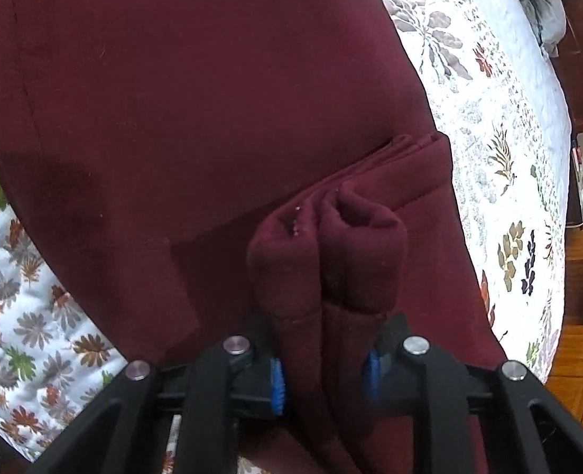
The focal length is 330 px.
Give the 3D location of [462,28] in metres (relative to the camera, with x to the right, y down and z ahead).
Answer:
(0.200, -0.246, 0.296)

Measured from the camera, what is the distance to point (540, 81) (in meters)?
0.539

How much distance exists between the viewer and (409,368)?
0.079 meters

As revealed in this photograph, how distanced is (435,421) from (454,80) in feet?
0.927

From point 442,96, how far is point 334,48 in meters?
0.135

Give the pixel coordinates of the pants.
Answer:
(328,261)

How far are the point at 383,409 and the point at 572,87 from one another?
1.821m

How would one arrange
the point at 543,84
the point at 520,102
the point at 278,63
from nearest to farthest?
the point at 278,63 < the point at 520,102 < the point at 543,84

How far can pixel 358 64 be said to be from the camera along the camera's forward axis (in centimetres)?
14.2

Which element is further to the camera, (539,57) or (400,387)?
(539,57)

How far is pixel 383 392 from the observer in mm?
73

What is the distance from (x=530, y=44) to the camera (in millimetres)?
570

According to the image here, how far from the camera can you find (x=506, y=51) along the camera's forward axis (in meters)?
0.407

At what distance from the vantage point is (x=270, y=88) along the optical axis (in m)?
0.127

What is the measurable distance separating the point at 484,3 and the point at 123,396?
682 mm

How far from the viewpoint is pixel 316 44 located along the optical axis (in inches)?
5.25

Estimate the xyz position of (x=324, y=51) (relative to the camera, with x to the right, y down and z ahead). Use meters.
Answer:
(0.014, -0.085, 0.135)
